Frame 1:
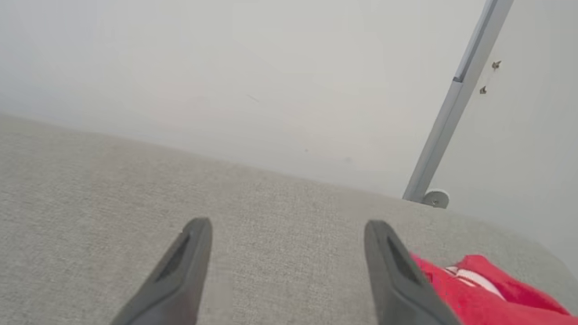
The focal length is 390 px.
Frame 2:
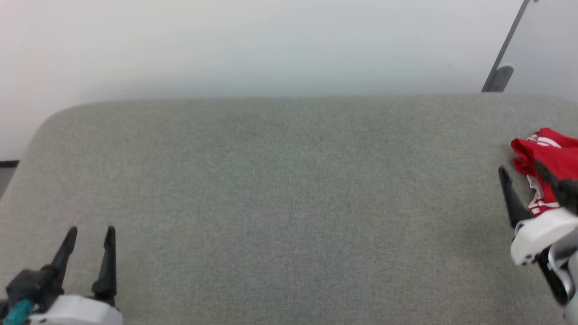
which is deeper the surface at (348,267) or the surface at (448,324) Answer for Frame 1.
The surface at (348,267), by depth.

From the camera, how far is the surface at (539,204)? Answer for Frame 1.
It's roughly 67.5 centimeters from the lens.

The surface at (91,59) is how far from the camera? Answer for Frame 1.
It's 52.6 centimeters away.

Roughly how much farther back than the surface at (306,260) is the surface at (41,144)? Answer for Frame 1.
Something like 6.9 centimeters.

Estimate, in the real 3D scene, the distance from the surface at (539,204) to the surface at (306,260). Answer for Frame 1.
I get 56.2 centimeters.

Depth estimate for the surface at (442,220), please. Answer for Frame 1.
41.5 centimeters, roughly.

